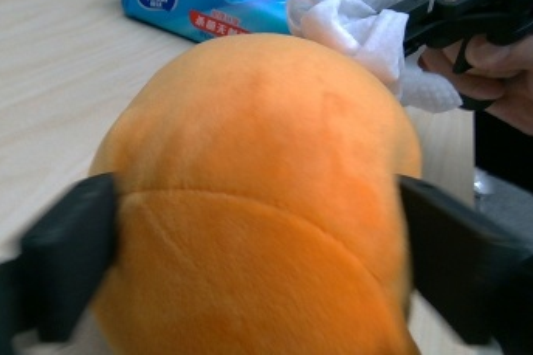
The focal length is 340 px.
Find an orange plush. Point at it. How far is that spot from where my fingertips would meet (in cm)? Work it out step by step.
Where the fingertips would meet: pixel (247, 191), depth ≈ 11.4 cm
Orange plush: pixel (257, 148), depth ≈ 7.3 cm
Ahead = object depth - fingertip depth = 7.3 - 11.4 = -4.1 cm
Right of the fingertips ≈ -0.1 cm
Down from the fingertips ≈ -1.2 cm
Distance = √(ahead² + right² + down²) = √((-4.1)² + (-0.1)² + (-1.2)²) = 4.3 cm
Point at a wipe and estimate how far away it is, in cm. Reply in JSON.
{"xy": [338, 14], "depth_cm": 12.1}
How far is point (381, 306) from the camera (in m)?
0.065
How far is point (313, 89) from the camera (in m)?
0.080
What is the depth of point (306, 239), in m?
0.067
